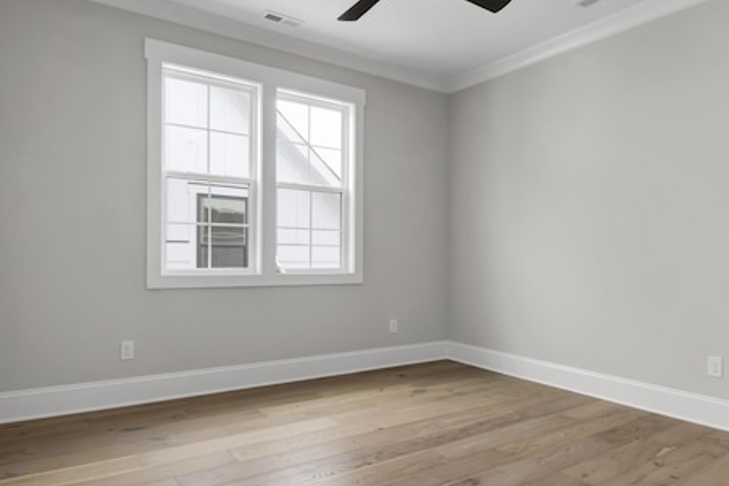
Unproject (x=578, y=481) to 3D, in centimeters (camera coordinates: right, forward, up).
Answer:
(99, 231, -110)

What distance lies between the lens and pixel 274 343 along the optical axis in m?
4.18

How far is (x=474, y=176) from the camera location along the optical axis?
493 centimetres

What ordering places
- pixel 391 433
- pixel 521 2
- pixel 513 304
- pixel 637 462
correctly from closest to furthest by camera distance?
pixel 637 462
pixel 391 433
pixel 521 2
pixel 513 304

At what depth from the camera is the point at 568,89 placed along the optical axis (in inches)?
160

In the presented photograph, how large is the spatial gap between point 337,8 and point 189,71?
3.86 feet

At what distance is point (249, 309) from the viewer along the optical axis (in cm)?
407

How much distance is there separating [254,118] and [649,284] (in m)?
3.18

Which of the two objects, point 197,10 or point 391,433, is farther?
point 197,10

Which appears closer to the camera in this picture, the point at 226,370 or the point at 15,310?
the point at 15,310

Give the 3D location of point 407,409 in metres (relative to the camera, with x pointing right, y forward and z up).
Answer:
(0.29, 3.46, -1.13)

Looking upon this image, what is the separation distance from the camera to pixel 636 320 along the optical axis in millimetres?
3531

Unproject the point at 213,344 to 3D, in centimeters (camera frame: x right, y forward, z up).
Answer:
(-112, 390, -76)

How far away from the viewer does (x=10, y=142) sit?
3.27m

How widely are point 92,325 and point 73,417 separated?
0.58 metres

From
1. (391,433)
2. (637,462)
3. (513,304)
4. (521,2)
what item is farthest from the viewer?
(513,304)

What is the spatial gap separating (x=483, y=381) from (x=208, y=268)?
7.75ft

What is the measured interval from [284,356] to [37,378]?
166cm

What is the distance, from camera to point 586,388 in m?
3.79

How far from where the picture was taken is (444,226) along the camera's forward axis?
5.21 meters

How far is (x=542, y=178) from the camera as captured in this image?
14.0 feet

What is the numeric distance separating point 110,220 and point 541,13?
330 centimetres

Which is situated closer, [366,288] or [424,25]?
[424,25]
